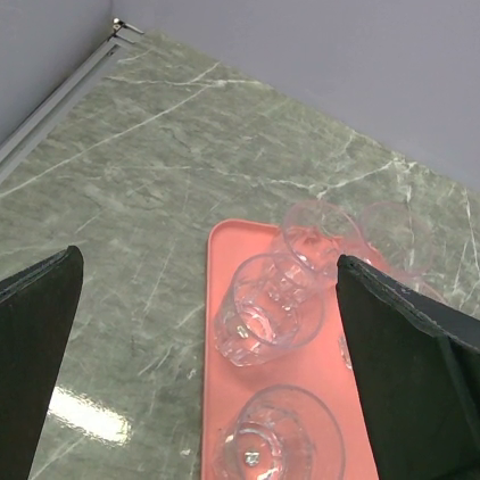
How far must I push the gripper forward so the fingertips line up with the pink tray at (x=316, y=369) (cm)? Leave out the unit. 7.8
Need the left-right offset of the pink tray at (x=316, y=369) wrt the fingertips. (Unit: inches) 3.7 right
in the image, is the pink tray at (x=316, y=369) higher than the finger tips no
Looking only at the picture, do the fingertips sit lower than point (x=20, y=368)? no
